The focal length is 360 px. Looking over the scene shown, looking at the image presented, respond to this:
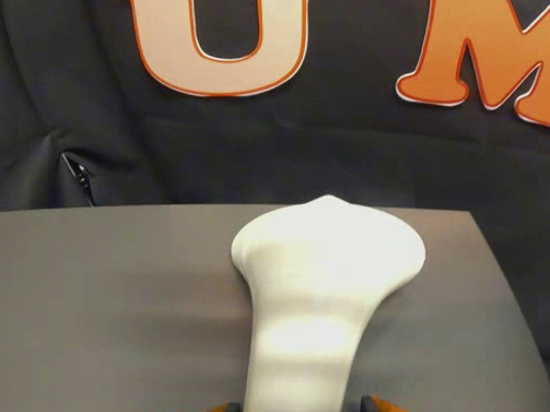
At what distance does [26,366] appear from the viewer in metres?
0.149

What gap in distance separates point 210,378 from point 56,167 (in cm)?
82.3

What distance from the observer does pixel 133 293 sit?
7.86 inches

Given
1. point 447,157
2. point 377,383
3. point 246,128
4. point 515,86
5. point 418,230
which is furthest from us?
point 246,128

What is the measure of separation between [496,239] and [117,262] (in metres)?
0.746

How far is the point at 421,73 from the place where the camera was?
0.528 m

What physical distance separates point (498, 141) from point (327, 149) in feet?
1.058

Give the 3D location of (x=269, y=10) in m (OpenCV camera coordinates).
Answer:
(-0.017, -0.387, 0.524)

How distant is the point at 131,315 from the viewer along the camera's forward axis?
18.5cm

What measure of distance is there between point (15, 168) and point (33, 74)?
0.841 ft

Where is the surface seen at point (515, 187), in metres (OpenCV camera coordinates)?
(0.469, -0.064, 0.595)

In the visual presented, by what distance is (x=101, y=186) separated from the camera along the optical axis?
0.865m

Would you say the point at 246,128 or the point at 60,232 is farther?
the point at 246,128

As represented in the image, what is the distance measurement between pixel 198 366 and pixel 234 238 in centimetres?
10.4

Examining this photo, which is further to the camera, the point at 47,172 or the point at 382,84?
the point at 47,172

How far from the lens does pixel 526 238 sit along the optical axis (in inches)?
25.63

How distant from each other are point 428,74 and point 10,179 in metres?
0.855

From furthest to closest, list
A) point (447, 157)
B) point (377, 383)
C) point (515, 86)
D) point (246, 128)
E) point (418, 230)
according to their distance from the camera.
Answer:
point (246, 128) → point (447, 157) → point (515, 86) → point (418, 230) → point (377, 383)

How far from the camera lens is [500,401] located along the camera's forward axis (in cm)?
12.5

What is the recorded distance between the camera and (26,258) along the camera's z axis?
0.741 ft

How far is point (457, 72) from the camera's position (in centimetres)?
50.5

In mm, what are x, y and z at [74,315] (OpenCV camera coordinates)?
(-123, 69, 183)
